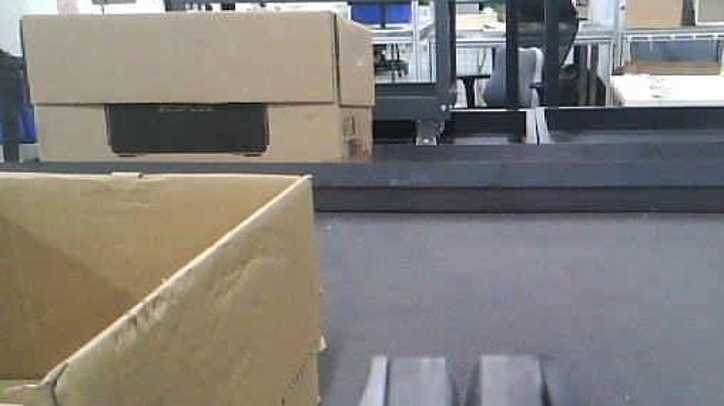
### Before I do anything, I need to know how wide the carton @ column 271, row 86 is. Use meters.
0.221 m

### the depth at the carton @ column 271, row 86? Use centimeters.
103.0 cm

